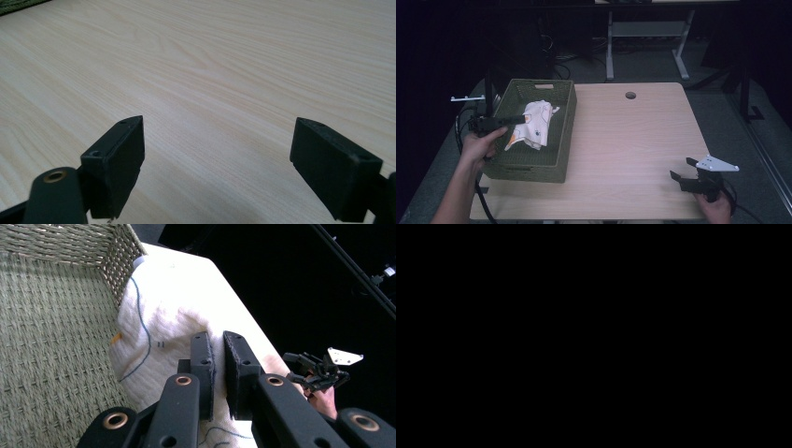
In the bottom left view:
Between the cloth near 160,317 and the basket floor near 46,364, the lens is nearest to the cloth.
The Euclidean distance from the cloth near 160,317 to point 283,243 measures 145.8 cm.
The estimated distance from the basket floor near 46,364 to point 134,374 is 16.4 cm.
